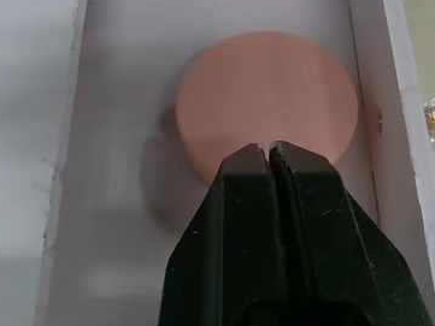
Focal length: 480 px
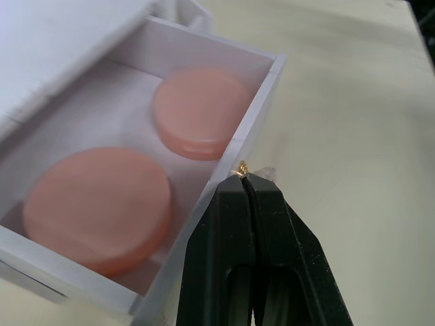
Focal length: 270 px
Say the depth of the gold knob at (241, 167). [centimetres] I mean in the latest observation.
Somewhere near 10.6 cm.

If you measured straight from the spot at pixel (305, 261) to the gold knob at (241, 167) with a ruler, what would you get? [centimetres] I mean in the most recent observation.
Straight line: 5.4 cm.

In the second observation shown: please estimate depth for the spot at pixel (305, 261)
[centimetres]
The depth is 5.7 cm.

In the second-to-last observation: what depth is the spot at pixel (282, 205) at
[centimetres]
7.4 cm from the camera.

